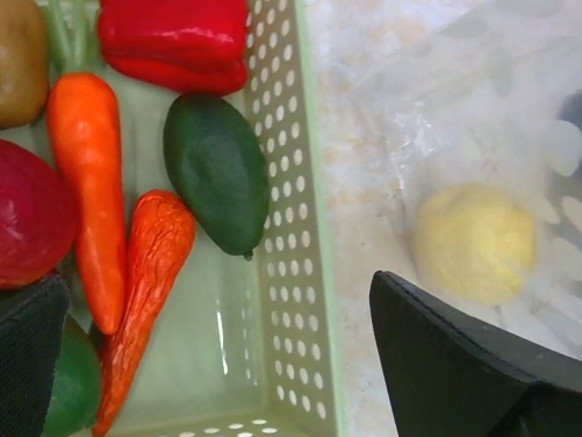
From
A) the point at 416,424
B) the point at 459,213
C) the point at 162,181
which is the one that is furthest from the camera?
the point at 459,213

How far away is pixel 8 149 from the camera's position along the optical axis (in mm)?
222

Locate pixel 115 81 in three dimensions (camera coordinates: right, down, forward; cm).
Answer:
(-10.9, -8.5, 30.1)

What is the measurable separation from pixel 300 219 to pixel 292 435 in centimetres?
11.8

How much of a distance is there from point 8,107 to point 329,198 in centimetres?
21.4

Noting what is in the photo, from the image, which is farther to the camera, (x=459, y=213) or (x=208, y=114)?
(x=459, y=213)

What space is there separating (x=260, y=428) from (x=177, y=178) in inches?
5.92

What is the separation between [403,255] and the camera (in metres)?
0.38

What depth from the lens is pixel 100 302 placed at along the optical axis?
0.26 metres

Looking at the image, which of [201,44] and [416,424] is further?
[201,44]

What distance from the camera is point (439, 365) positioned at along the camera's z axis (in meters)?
0.11

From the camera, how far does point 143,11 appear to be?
262 mm

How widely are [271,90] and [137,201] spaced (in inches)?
4.03

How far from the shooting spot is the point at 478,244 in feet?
1.10

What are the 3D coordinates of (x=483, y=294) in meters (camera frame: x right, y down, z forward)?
(0.127, 0.051, 0.354)

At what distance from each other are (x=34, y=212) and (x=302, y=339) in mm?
155

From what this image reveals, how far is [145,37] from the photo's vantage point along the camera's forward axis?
260mm

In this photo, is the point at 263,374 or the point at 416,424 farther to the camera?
the point at 263,374

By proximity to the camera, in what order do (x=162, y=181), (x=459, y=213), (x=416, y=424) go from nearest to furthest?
(x=416, y=424) → (x=162, y=181) → (x=459, y=213)

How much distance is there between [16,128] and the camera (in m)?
0.27

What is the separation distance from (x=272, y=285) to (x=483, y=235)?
0.452 feet

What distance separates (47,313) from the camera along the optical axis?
0.397 ft

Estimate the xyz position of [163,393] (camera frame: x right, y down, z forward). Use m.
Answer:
(-0.077, 0.106, 0.295)
